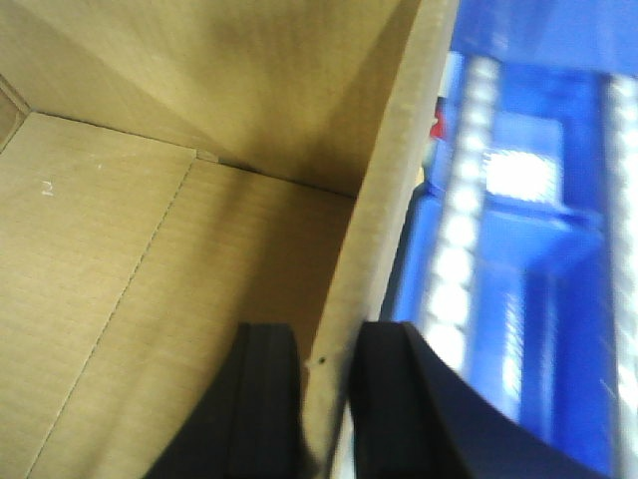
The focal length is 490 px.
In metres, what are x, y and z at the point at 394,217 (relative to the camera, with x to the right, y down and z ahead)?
(0.020, -0.001, 0.128)

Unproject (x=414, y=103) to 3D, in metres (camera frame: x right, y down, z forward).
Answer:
(0.026, -0.032, 0.134)

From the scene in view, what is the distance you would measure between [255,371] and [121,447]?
0.222m

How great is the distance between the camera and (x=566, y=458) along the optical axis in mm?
65

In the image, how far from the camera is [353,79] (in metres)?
0.241

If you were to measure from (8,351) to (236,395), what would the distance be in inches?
10.77

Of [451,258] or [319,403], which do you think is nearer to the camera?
[319,403]

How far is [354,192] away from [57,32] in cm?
19.9

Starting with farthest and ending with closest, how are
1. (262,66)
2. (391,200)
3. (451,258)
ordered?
(451,258)
(262,66)
(391,200)

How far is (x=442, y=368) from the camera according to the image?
9.2cm

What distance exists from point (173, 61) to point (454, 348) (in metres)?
0.279

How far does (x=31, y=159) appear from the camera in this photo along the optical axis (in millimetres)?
360

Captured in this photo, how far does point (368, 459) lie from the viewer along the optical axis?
0.253 feet

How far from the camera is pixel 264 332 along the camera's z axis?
104 mm

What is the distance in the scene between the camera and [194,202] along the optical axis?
33.7 centimetres

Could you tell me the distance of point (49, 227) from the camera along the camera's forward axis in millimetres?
333

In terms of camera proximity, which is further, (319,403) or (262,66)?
(262,66)

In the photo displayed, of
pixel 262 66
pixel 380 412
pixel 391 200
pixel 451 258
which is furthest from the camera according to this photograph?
pixel 451 258

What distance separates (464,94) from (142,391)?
412mm

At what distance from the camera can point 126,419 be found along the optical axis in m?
0.276

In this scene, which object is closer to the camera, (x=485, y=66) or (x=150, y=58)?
(x=150, y=58)

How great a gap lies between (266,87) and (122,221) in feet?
0.467

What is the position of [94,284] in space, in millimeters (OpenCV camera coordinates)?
(-141, 39, 311)
